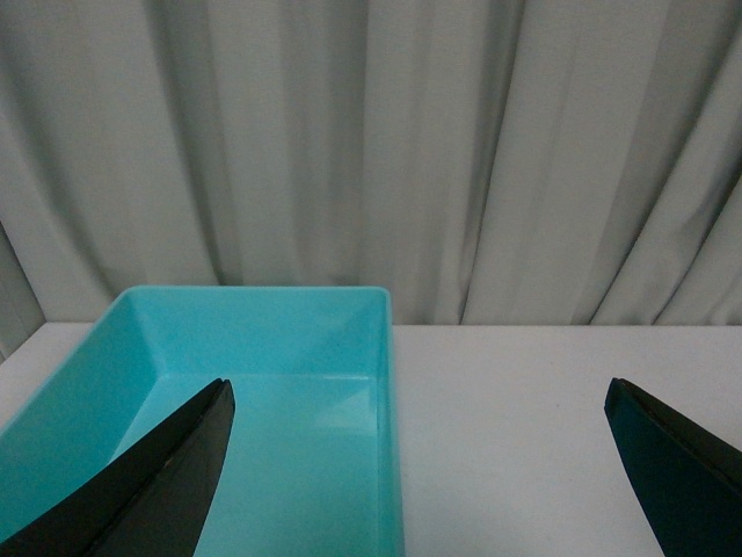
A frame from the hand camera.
Relative move from jaws to the turquoise bin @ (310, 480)? I need it in inches. Format: JSON Count left and up and forward as positive. -> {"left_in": 2.2, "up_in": -9.9, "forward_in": 6.5}
